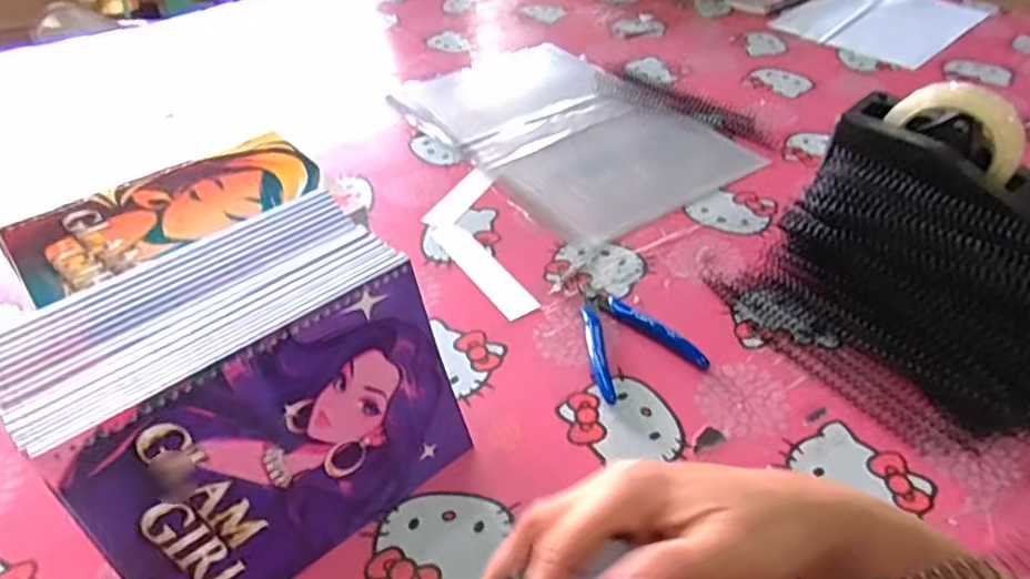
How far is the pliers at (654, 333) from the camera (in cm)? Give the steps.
Edge pixels: (580, 290), (709, 367)
Actual size parallel to the image plane ~ 11.8 cm
Apparent size = sqrt((709 - 580)**2 + (367 - 290)**2) = 150 px
Focal length ~ 660 px
Depth = focal length * actual size / apparent size = 660 * 11.8 / 150 = 51.9 cm
